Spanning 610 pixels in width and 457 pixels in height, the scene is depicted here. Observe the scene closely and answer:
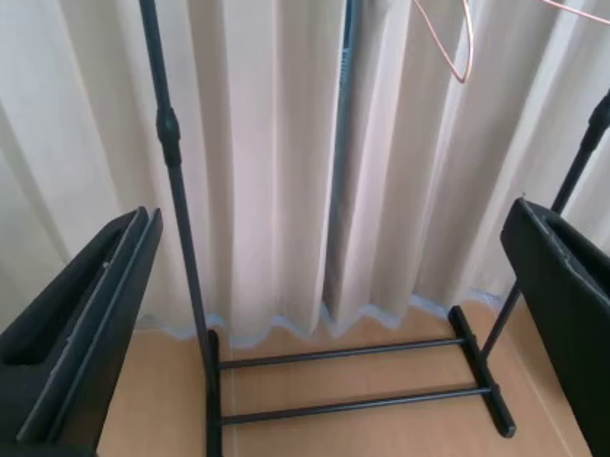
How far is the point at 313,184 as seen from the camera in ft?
3.553

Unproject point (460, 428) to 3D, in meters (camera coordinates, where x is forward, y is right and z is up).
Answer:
(1.245, 0.408, -0.526)

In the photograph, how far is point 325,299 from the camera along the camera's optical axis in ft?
4.597

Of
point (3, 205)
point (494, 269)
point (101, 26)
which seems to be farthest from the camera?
point (494, 269)

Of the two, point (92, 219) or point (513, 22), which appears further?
point (92, 219)

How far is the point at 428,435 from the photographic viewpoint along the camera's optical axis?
4.034 feet

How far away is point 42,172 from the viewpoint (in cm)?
97.9

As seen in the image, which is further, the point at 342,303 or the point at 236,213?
the point at 342,303

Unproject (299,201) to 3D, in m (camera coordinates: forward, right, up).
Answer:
(1.138, -0.015, 0.064)

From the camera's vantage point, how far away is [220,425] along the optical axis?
1.212 m

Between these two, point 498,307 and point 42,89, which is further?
point 498,307

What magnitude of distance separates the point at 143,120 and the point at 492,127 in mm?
756

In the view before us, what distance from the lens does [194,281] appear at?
961 mm

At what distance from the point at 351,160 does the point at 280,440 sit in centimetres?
73.1

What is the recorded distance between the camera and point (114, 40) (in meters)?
0.839

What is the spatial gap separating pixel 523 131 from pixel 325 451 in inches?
35.46

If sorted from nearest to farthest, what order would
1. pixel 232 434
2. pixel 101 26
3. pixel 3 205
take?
pixel 101 26
pixel 3 205
pixel 232 434

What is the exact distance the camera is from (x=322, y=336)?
1.453m

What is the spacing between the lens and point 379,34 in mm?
862

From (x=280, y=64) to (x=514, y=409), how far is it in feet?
3.544

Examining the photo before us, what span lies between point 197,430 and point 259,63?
0.919m

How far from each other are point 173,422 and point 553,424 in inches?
39.68

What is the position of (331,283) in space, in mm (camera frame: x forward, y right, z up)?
(1332, 72, -152)
